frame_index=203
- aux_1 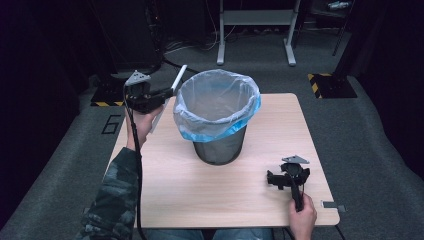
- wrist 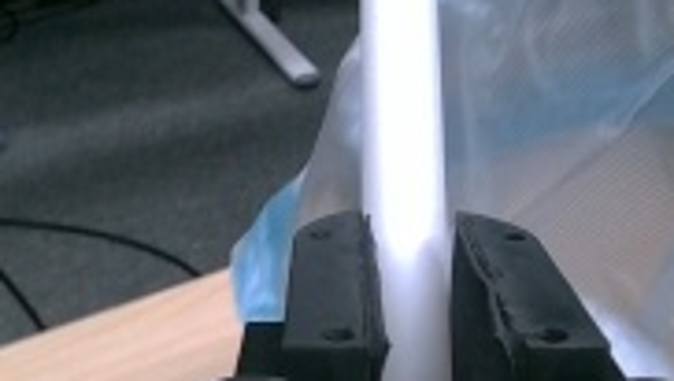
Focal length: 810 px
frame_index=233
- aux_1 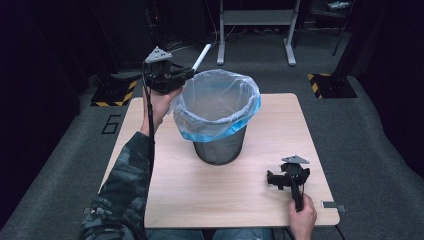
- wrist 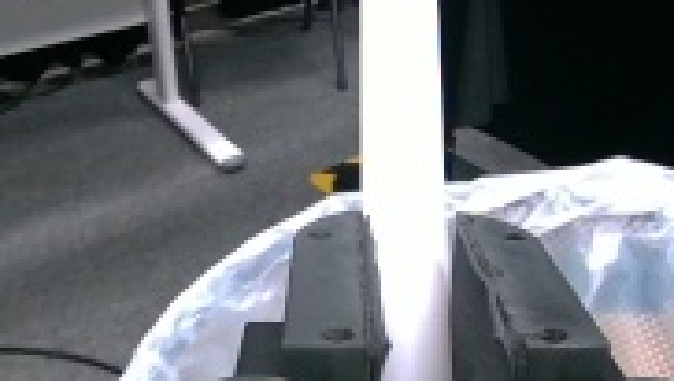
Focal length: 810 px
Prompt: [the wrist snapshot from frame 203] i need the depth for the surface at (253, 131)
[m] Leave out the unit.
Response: 1.831

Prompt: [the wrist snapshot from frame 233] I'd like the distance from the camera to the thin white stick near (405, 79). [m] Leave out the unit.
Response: 0.121

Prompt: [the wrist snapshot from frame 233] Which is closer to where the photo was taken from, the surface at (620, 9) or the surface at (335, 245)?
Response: surface at (335, 245)

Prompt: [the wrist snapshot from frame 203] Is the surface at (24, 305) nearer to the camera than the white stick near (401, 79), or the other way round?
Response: white stick near (401, 79)

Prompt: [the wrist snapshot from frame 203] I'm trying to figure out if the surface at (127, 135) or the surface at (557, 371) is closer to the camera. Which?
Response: surface at (557, 371)

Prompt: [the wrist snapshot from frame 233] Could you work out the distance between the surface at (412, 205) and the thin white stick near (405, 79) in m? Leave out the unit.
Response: 0.023

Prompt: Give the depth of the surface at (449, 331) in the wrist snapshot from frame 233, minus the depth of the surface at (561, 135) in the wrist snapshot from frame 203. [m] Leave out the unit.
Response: -0.200

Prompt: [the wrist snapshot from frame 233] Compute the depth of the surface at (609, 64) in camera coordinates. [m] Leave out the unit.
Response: 1.540

